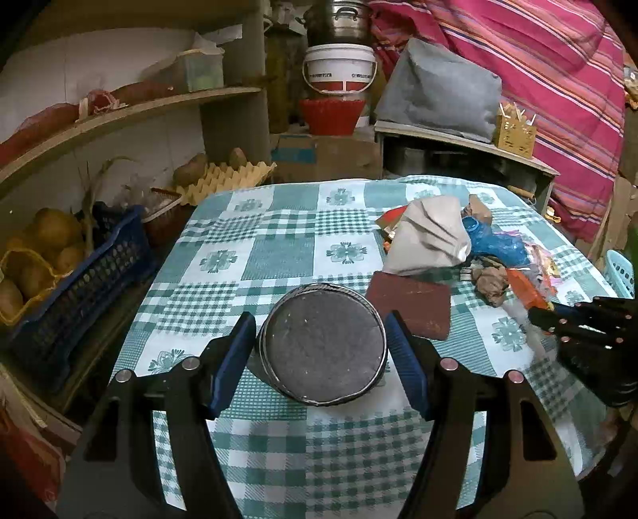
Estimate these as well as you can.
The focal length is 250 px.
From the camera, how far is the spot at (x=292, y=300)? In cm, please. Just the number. 11
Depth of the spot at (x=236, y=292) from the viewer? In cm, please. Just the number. 25
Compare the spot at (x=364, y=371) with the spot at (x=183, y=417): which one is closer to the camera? spot at (x=183, y=417)
